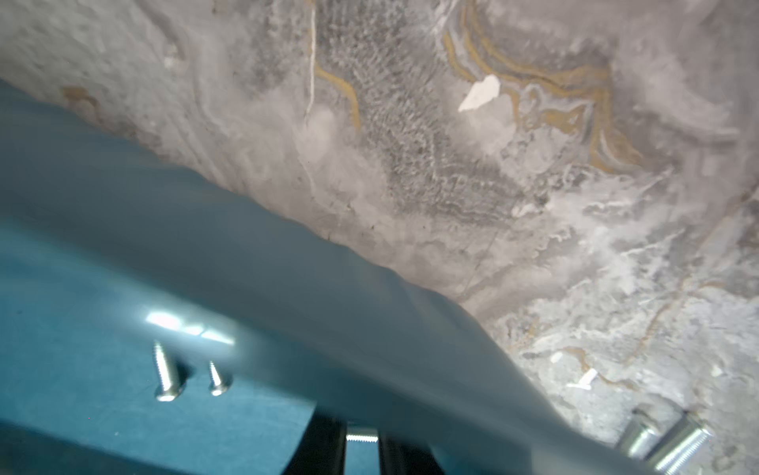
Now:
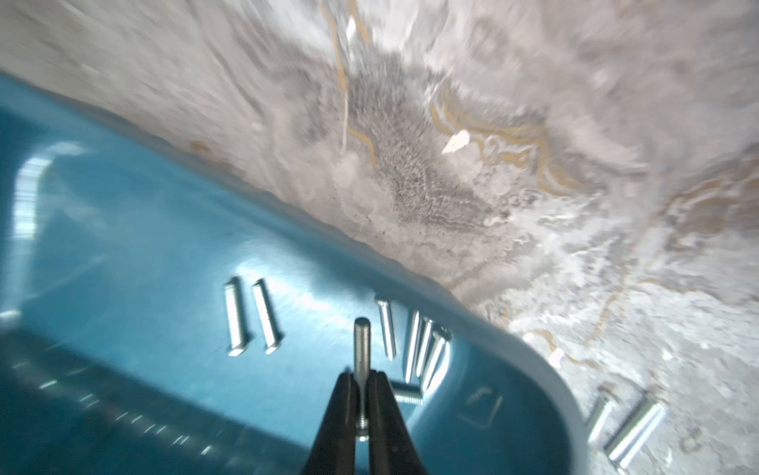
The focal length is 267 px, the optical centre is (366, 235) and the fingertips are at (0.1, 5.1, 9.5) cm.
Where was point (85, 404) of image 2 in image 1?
out of view
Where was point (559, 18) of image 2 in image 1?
out of view
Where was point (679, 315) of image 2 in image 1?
[740, 324]
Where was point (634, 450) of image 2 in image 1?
out of view
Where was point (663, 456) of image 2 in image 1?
out of view
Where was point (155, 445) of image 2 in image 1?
out of view
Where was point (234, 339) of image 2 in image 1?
[165, 379]
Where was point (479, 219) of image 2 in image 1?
[506, 207]
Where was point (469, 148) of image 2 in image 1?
[498, 103]
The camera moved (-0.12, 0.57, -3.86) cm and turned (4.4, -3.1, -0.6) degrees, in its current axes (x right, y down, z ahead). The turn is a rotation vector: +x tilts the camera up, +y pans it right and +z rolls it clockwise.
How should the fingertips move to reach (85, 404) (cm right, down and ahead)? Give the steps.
Match in image 1: out of view, so can't triangulate
Depth ~ 13.9 cm
Right of the camera ~ -14.7 cm
Down from the camera ~ 8.3 cm
From the fingertips = (right, down, depth) - fingertips = (-14.7, 8.3, 13.9) - (0.1, 5.1, 9.5) = (-14.8, 3.2, 4.4) cm
Between the fingers? no
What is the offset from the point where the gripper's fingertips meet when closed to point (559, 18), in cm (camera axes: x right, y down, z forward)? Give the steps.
Match in image 1: out of view, so can't triangulate
Depth ~ 10.9 cm
Right of the camera ~ 8.0 cm
Down from the camera ~ -8.3 cm
From the fingertips = (right, down, depth) - fingertips = (8.0, -8.3, 10.9) - (0.1, 5.1, 9.5) = (7.9, -13.4, 1.4) cm
Between the fingers? no
